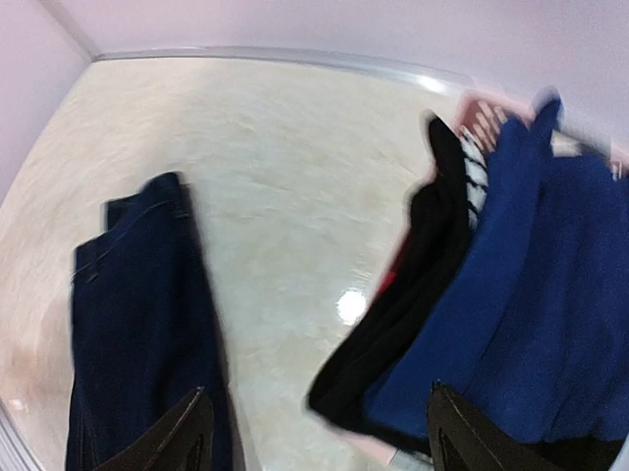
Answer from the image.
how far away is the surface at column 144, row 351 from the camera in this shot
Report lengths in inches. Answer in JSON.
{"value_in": 11.2}

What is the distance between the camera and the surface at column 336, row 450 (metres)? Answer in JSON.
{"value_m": 0.250}

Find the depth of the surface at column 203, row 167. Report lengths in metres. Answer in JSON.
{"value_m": 0.398}

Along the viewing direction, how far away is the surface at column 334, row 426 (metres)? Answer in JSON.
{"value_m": 0.180}

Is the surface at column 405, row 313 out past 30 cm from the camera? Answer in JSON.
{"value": false}

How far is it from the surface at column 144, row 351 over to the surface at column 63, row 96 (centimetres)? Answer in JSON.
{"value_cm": 77.8}

